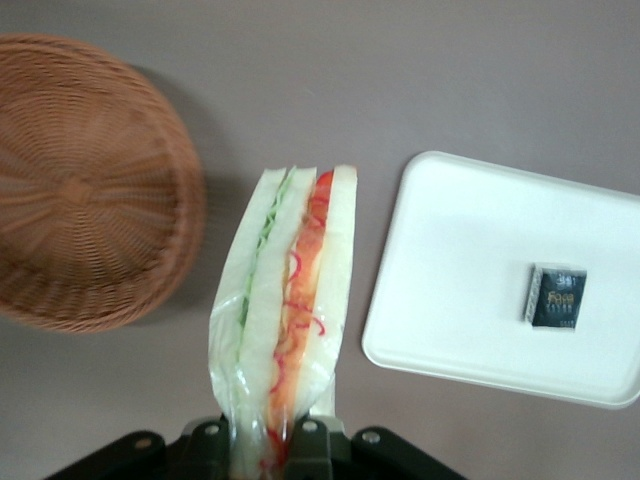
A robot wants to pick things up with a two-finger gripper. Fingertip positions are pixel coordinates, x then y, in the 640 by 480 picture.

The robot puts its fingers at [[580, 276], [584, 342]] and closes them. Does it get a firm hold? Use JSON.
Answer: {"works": false, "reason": "finger_hits_object"}

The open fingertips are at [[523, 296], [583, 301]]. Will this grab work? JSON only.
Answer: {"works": true}

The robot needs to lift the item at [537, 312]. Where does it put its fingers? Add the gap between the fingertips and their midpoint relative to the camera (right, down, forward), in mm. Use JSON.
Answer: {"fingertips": [[521, 303], [585, 293]], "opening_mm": 82, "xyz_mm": [286, 66, 479]}

